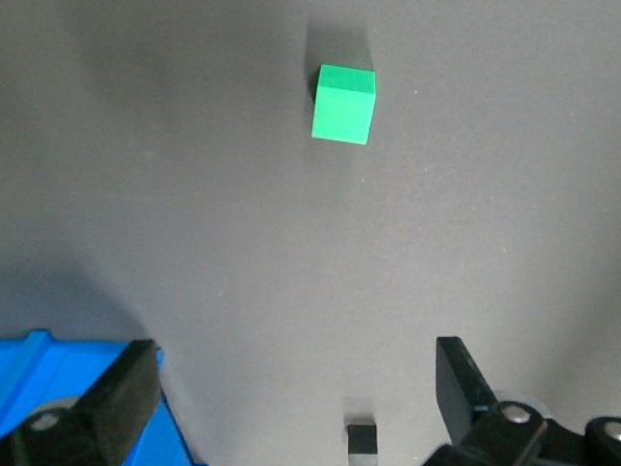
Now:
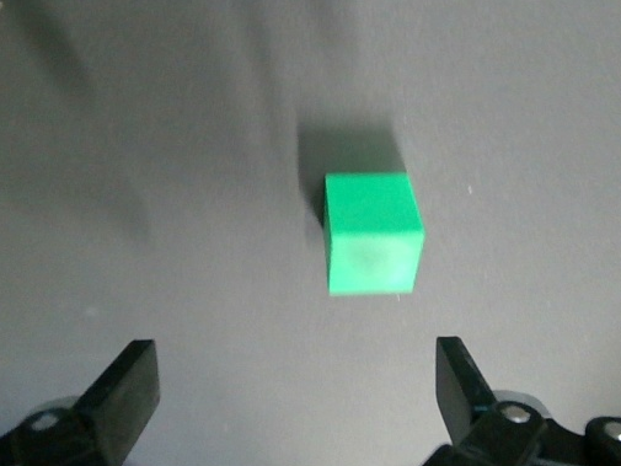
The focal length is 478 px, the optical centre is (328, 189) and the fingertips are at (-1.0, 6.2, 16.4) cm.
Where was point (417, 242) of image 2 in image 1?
[370, 102]
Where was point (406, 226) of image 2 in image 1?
[364, 90]
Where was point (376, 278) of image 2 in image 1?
[342, 130]
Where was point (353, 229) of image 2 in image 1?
[331, 87]
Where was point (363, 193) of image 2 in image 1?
[342, 74]
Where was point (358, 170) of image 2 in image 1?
[342, 64]
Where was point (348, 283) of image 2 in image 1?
[324, 131]
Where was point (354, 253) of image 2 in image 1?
[329, 106]
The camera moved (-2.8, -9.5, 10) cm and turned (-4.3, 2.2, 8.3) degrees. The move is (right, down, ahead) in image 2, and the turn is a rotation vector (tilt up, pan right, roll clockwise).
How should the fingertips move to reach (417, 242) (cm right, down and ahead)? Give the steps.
Match in image 1: (370, 102)
Lens distortion: small
With the camera's turn undone = (370, 102) rotated by (4.3, -2.2, -8.3) degrees = (336, 61)
Shift in y = 61 - 242 = -181 px
Pixels from centre = 61 - 189 = -128 px
Depth = (focal length * move down - pixels from centre * move ahead) / shift = (478 * (-9.5) - (-128) * 10) / (-181) = (-4541 - (-1280)) / (-181) = -3261 / (-181) = 18.0 cm
Right of the camera = (x - centre x) * depth / focal length = (417 - 328) * 18.0 / 478 = 3.4 cm
Down from the camera = (y - centre y) * depth / focal length = (242 - 189) * 18.0 / 478 = 2.0 cm
Offset = (right, down, depth) - fingertips = (3.4, 2.0, 18.0) - (-1.0, 6.2, 16.4) = (4.4, -4.2, 1.6) cm
Between the fingers? no
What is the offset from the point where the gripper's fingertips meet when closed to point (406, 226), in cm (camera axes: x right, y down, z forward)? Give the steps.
Match in image 1: (364, 90)
Lens distortion: small
With the camera's turn undone = (364, 90) rotated by (4.3, -2.2, -8.3) degrees = (329, 49)
Shift in y = 49 - 226 = -177 px
Pixels from centre = 49 - 189 = -140 px
Depth = (focal length * move down - pixels from centre * move ahead) / shift = (478 * (-9.5) - (-140) * 10) / (-177) = (-4541 - (-1400)) / (-177) = -3141 / (-177) = 17.7 cm
Right of the camera = (x - centre x) * depth / focal length = (406 - 328) * 17.7 / 478 = 2.9 cm
Down from the camera = (y - centre y) * depth / focal length = (226 - 189) * 17.7 / 478 = 1.4 cm
Offset = (right, down, depth) - fingertips = (2.9, 1.4, 17.7) - (-1.0, 6.2, 16.4) = (3.9, -4.8, 1.3) cm
Between the fingers? no
